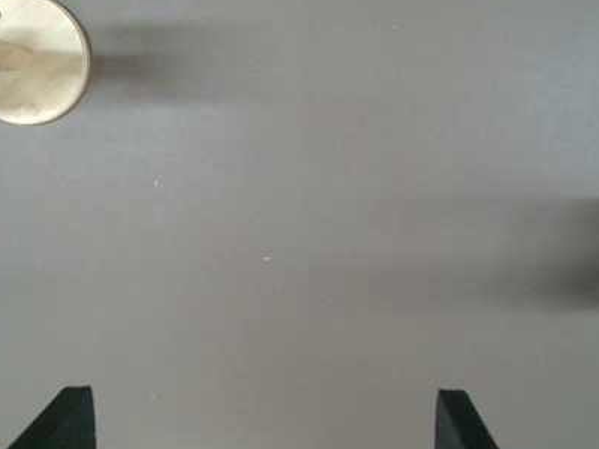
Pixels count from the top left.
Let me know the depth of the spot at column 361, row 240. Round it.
0.58 m.
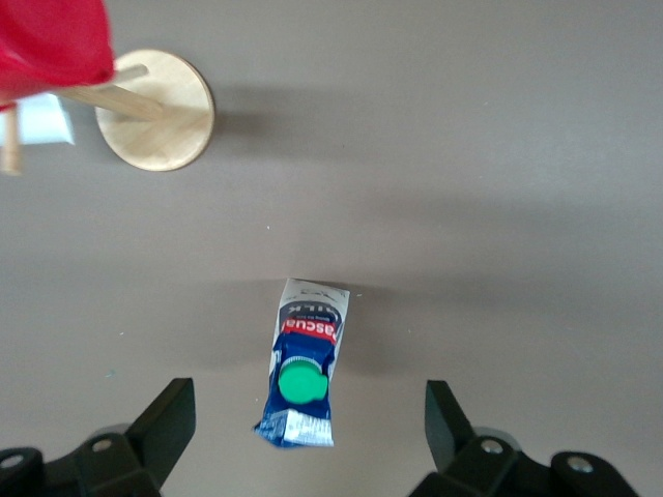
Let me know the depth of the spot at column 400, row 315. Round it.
0.49 m.
